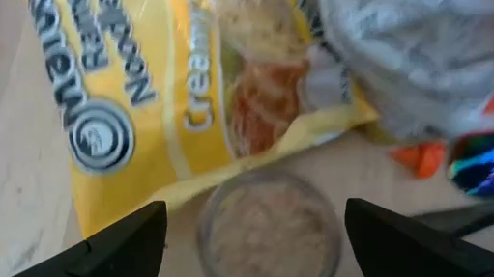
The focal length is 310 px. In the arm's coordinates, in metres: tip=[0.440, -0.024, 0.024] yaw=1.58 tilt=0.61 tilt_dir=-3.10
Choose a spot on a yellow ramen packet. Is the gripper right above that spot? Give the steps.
Yellow ramen packet: pixel (185, 112)
Where the gripper would land: (250, 214)
Offset right in the image ≈ -0.023 m
Offset up in the image ≈ 0.029 m
Image right, in the arm's axes = (cos(yaw), sin(yaw)) = (cos(1.58), sin(1.58)) = (-0.009, 1.000)
Image up, in the arm's axes = (-sin(yaw), cos(yaw)) = (-1.000, -0.009)
Move = offset right × image right + offset up × image up = -0.023 × (-0.009, 1.000) + 0.029 × (-1.000, -0.009) = (-0.029, -0.023) m
Target = tip + move = (0.440, -0.024) + (-0.029, -0.023) = (0.411, -0.047) m
Distance to move = √((-0.029)² + (-0.023)²) = 0.037 m
Lined up (within 0.02 m)? 0.037 ≥ 0.02, so no
